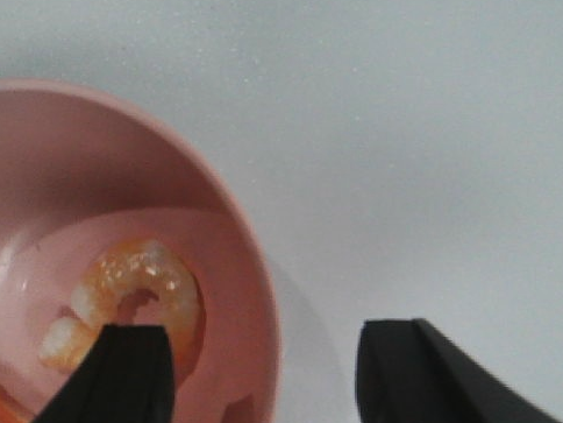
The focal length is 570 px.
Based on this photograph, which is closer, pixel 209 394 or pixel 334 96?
pixel 209 394

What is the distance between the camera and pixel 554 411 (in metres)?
0.193

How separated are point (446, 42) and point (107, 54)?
11.6 centimetres

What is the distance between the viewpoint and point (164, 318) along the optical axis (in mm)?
185

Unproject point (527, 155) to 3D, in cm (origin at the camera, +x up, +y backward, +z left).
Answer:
(1.8, -19.5, -8.1)

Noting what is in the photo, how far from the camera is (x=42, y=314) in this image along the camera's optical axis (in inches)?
7.62

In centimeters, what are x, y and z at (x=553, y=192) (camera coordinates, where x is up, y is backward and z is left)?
(0.6, -19.4, -8.9)

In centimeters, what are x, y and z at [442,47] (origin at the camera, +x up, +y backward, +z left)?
(5.5, -19.7, -5.4)

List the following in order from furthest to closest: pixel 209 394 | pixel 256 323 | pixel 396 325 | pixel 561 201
pixel 561 201
pixel 209 394
pixel 256 323
pixel 396 325

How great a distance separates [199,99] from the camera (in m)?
0.195

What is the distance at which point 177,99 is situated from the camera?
0.196m

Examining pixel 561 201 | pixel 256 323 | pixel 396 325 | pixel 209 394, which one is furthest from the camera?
pixel 561 201

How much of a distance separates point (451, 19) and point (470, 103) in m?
0.029

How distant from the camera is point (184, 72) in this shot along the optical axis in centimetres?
19.6

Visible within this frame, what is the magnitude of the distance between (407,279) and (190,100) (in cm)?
9.6

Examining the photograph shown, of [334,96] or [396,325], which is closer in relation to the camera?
[396,325]

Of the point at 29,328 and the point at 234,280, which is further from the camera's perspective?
the point at 29,328

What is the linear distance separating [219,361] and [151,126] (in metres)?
0.074

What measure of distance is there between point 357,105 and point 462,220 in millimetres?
52

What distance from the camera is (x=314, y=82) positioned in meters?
0.197

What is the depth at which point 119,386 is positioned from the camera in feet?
0.294

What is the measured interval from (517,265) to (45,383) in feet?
0.533

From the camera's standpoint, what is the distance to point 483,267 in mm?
195
